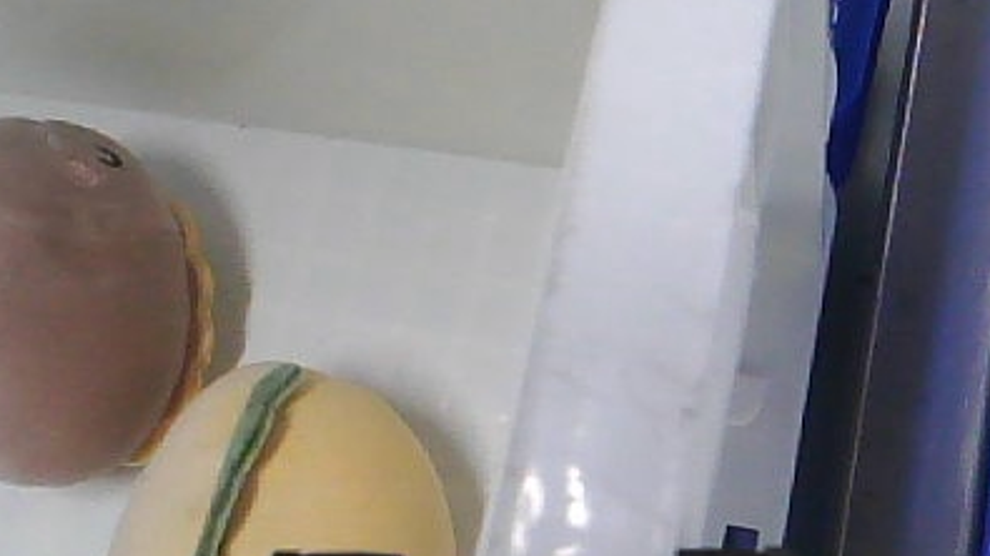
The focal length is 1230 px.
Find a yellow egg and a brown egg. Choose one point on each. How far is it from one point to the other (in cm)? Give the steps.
Yellow egg: pixel (344, 479), depth: about 26.7 cm
Brown egg: pixel (38, 279), depth: about 28.5 cm
Gap in the image plane: about 8.5 cm
Depth gap = 28.5 - 26.7 = 1.8 cm
Distance = sqrt(gap in the image plane^2 + depth gap^2) = sqrt(8.5^2 + 1.8^2) = 8.7 cm
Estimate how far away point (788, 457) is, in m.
0.321
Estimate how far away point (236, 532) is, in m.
0.262
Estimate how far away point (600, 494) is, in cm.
9.2
